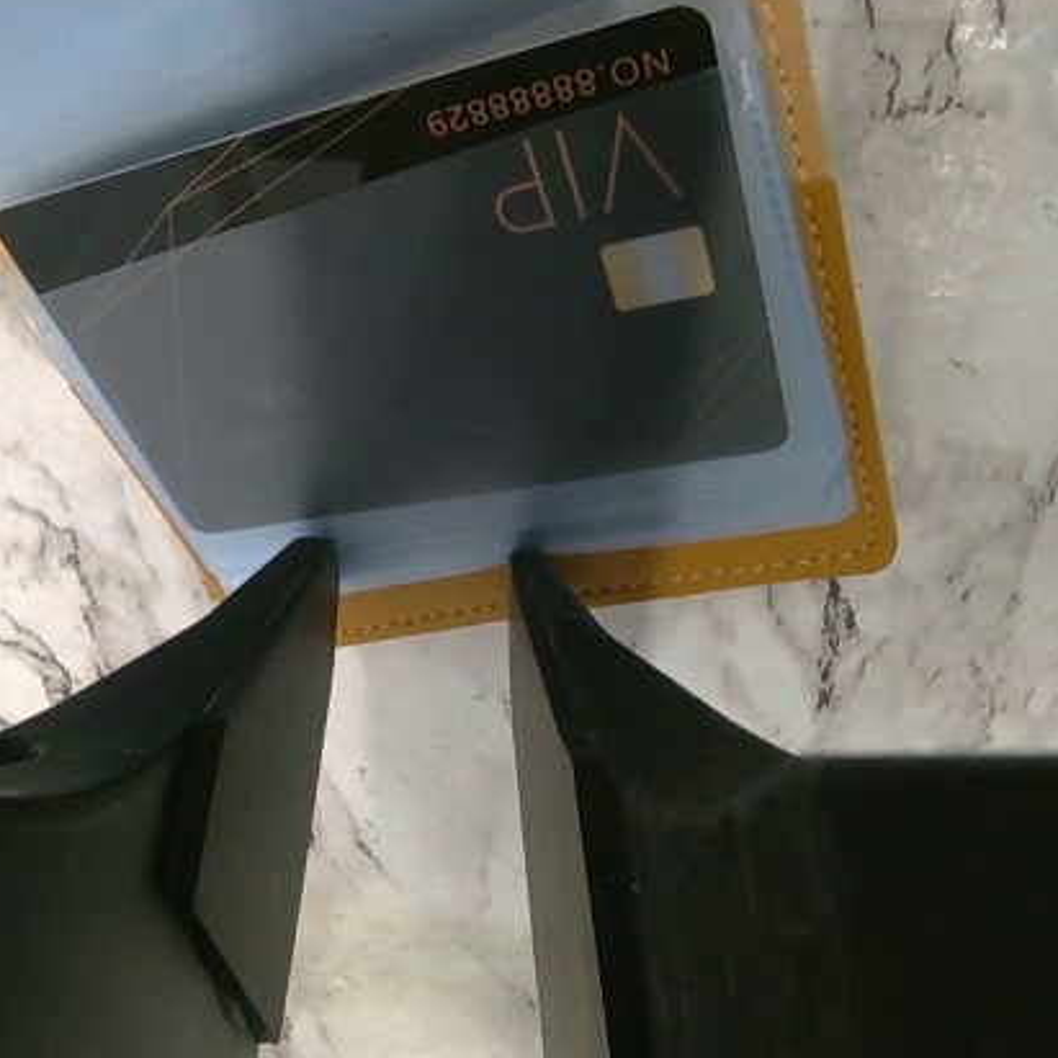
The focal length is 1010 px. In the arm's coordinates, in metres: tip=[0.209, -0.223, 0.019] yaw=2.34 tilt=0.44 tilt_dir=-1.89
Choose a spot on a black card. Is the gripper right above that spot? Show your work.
Black card: at (464, 284)
Going straight down, the gripper lands at: (416, 575)
Offset right in the picture: about 0.008 m
Offset up in the picture: about 0.048 m
Picture right, in the arm's axes = (cos(yaw), sin(yaw)) = (cos(2.34), sin(2.34)) = (-0.696, 0.718)
Picture up, in the arm's axes = (-sin(yaw), cos(yaw)) = (-0.718, -0.696)
Move = offset right * picture right + offset up * picture up = 0.008 * (-0.696, 0.718) + 0.048 * (-0.718, -0.696) = (-0.040, -0.028) m
Goal = tip + move = (0.209, -0.223) + (-0.040, -0.028) = (0.169, -0.251) m
Length of the move = sqrt((-0.040)^2 + (-0.028)^2) = 0.049 m
Lined up (within 0.02 m)? 0.049 >= 0.02, so no
